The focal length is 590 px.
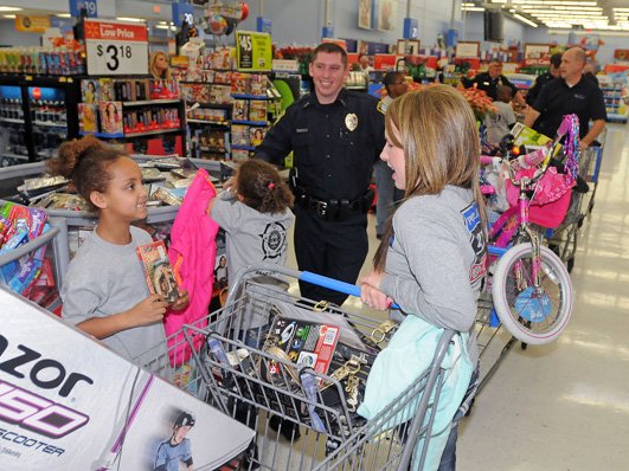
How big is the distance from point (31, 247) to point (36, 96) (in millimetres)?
5437

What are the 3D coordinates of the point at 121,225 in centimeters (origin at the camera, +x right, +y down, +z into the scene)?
(-66, -3, 203)

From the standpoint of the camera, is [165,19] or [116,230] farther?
[165,19]

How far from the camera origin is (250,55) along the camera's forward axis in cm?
914

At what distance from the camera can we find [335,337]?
1.52 m

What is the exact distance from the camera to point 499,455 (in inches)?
111

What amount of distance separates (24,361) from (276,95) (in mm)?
8588

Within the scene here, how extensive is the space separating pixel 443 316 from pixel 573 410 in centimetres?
228

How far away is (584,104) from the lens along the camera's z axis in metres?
5.66

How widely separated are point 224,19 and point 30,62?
16.2 feet

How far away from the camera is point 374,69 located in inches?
545

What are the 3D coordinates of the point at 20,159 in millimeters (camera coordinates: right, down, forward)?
(-3468, -902, 7013)

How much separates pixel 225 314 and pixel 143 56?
555 centimetres

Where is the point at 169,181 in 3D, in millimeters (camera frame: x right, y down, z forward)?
(-755, -282, 3091)

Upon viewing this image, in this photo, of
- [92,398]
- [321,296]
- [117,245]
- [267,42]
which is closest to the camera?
[92,398]

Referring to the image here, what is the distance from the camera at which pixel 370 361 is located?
1588 mm

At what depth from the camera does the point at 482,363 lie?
3678 millimetres

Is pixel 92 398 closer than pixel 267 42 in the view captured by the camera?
Yes

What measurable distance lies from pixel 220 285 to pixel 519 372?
1930 mm

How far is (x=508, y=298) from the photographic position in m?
2.97

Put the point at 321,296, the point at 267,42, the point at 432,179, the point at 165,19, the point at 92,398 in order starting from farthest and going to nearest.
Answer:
the point at 165,19, the point at 267,42, the point at 321,296, the point at 432,179, the point at 92,398

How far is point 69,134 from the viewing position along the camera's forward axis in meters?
6.45

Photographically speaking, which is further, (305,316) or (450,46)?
(450,46)
